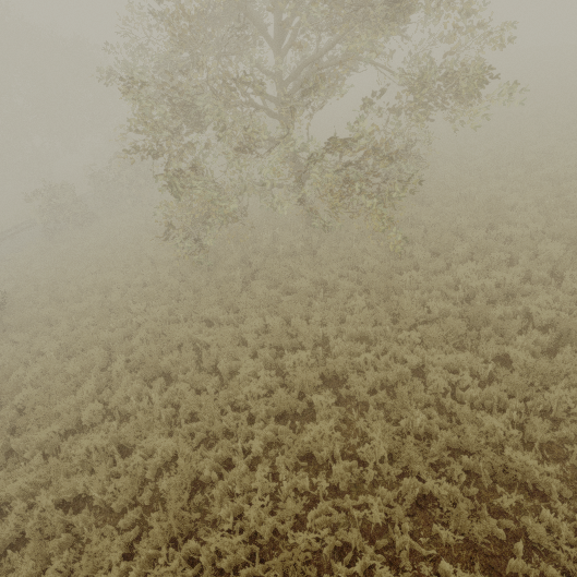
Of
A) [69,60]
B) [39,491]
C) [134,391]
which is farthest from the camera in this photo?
[69,60]

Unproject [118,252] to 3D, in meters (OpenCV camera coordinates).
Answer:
(-8.08, -1.72, 16.08)

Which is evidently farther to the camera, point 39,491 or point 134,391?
point 134,391

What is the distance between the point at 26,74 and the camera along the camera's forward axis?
30.6m

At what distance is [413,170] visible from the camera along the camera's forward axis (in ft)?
37.4

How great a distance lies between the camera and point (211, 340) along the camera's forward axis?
9.57m

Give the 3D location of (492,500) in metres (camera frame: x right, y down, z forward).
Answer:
(3.12, 3.24, 5.72)

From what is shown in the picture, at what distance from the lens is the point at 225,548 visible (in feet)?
17.3

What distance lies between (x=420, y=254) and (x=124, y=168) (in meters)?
18.5

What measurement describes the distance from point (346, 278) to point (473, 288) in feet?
11.2

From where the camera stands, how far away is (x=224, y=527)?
5.56 meters

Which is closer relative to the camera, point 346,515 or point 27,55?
point 346,515

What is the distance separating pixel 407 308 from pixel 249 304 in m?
4.32

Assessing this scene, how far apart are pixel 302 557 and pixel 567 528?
3.57 metres

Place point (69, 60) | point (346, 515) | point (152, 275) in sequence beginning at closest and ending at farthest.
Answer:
point (346, 515) → point (152, 275) → point (69, 60)

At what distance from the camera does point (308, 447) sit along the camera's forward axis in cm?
695

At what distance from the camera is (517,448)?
20.3ft

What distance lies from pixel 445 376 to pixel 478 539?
2.66 m

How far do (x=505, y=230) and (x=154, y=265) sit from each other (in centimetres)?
1299

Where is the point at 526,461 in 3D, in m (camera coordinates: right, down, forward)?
(3.52, 2.56, 5.52)

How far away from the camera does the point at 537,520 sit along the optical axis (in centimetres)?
534

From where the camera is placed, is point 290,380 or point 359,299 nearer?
point 290,380

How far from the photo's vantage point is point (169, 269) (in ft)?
44.8
